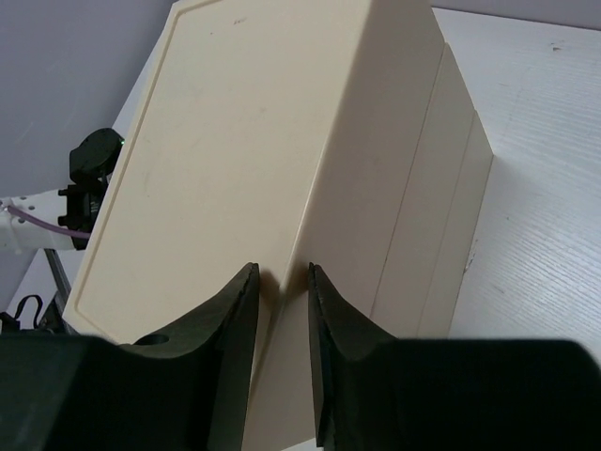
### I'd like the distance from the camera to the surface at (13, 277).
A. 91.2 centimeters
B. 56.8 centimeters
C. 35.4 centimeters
A

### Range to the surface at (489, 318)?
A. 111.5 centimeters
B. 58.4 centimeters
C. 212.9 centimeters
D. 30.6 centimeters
D

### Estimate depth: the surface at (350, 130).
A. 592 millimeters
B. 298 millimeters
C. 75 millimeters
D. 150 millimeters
D

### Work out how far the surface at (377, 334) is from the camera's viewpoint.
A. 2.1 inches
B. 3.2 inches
B

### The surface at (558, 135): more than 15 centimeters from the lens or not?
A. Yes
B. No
A

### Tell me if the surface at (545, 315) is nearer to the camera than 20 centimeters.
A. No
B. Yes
A

